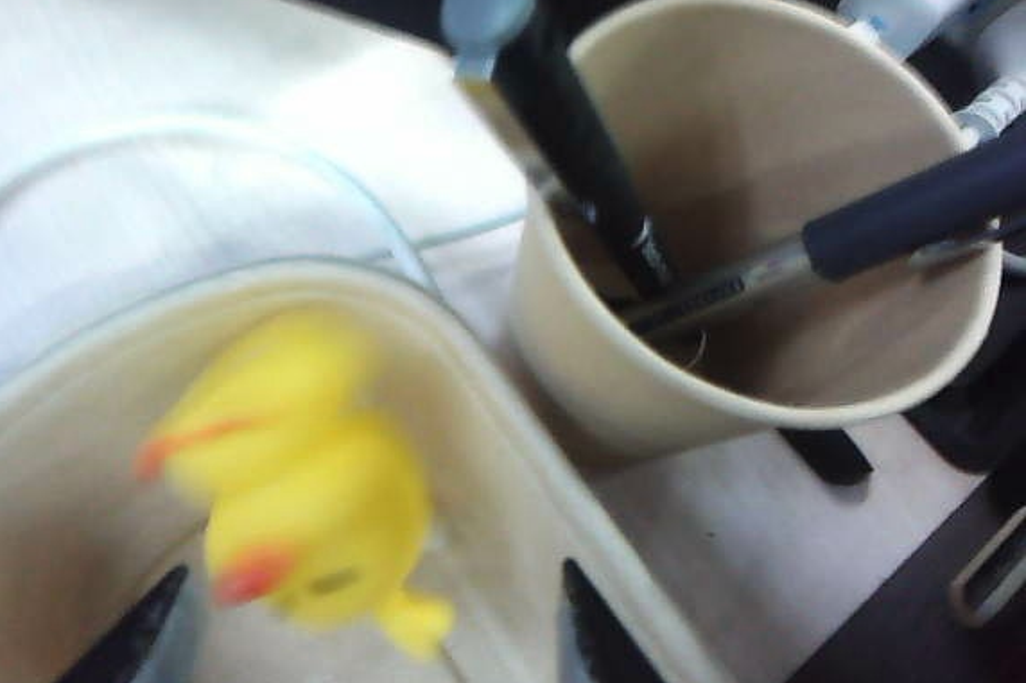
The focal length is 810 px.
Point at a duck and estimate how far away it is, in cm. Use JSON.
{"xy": [300, 483], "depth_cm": 15.1}
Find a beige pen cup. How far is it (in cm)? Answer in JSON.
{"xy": [739, 212], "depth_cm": 16.5}
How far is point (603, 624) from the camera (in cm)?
8.4
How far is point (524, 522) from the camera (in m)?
0.151
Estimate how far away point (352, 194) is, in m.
0.218
